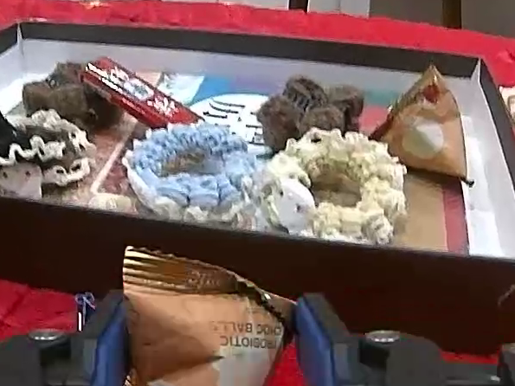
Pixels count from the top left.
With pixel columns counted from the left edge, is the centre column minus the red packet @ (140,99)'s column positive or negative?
positive
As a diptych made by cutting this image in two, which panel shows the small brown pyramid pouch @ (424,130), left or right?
right
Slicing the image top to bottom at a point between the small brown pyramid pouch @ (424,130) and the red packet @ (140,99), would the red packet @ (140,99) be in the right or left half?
left
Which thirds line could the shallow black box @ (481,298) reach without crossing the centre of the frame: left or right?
right
